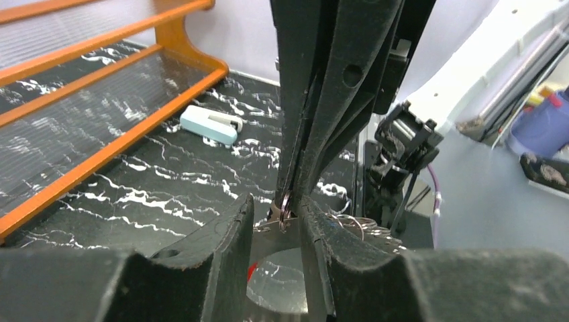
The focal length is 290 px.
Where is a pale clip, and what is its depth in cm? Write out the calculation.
Position in the image: (209, 124)
Edge pixels: (182, 113), (237, 133)
Size in the image = sqrt((237 - 182)^2 + (133 - 113)^2) = 59 px
Physical size: about 10.4 cm
Depth = focal length * physical size / size in the image = 290 * 10.4 / 59 = 51.1 cm
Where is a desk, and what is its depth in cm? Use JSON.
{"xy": [168, 181], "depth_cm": 43.9}
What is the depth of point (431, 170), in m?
0.561
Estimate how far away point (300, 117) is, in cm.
13.9
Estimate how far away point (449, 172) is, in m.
0.584
